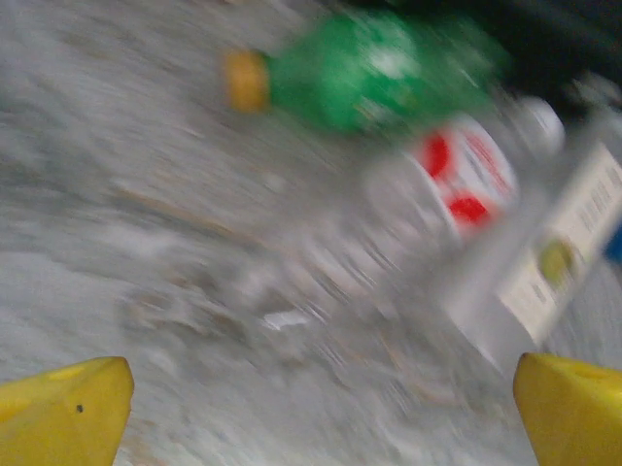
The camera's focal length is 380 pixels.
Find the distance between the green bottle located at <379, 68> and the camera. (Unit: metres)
I'd say 0.188 m.
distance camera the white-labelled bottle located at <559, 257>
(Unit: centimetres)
Roughly 20.5 cm.
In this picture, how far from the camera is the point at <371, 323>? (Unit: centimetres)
About 23.3 cm.
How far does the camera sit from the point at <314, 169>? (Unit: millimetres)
Estimated at 236 mm.
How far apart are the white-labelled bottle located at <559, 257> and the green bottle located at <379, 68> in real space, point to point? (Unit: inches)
Somewhere around 5.5 in.
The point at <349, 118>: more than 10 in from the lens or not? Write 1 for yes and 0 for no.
0
